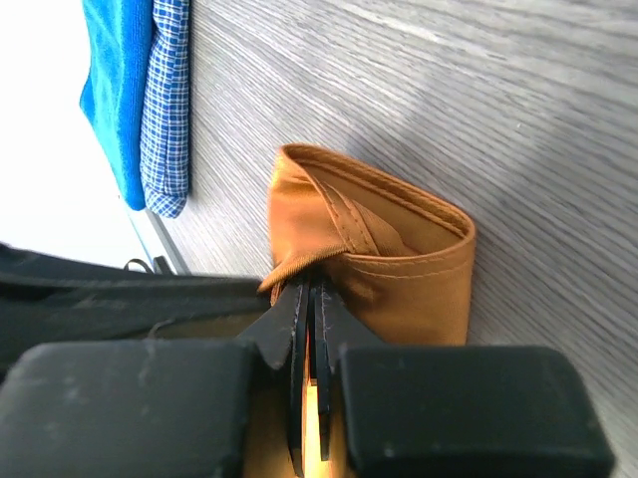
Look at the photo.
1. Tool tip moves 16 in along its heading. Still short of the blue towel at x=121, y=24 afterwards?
No
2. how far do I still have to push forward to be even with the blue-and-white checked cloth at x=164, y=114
~5.8 in
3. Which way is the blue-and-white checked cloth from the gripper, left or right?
Left
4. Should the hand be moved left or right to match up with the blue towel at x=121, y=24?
Left
